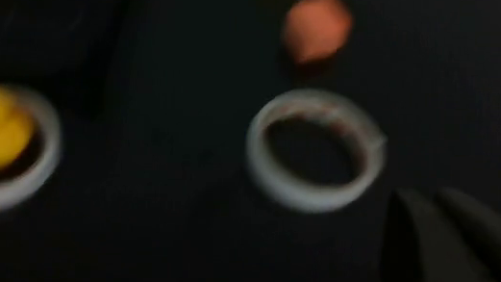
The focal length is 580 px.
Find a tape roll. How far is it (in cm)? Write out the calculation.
Position in the image: (327, 110)
Edges: (266, 104), (358, 196)
Apparent span = √((358 - 266)² + (196 - 104)²) = 130 px
True span ≈ 9.5 cm
Distance = focal length × true span / apparent span = 580 × 9.5 / 130 = 42.4 cm
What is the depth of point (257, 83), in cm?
49.1
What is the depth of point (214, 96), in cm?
47.8
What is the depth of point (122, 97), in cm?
46.8
